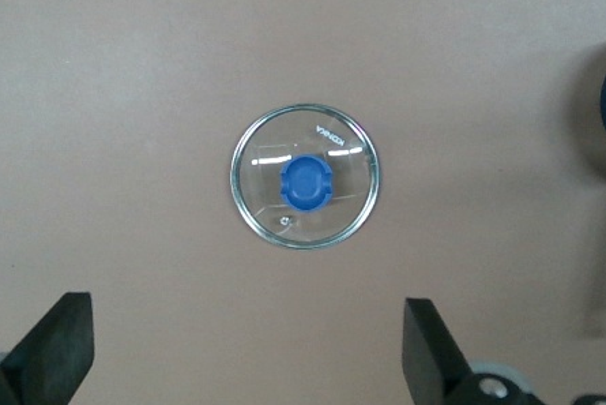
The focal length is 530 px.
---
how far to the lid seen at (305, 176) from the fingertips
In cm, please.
approx. 41.2 centimetres
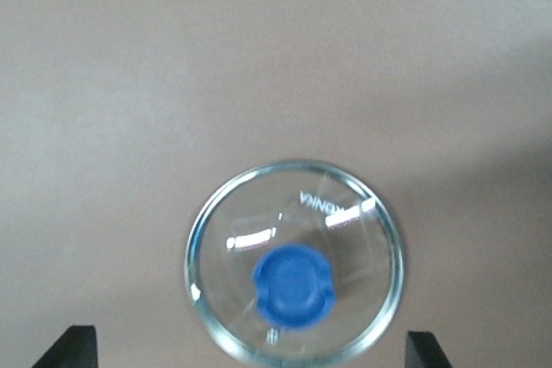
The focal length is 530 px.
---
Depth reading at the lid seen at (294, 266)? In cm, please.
approx. 37.3 centimetres
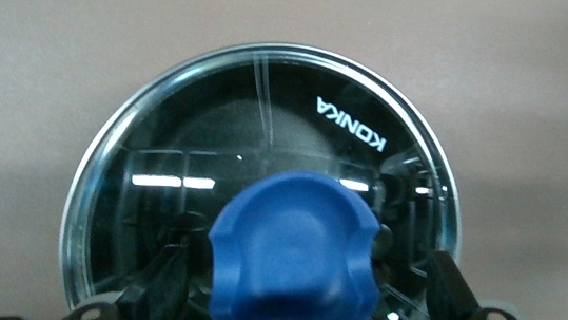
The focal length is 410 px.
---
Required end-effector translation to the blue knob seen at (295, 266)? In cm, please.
left: 0.2 centimetres, up: 1.7 centimetres, back: 3.0 centimetres
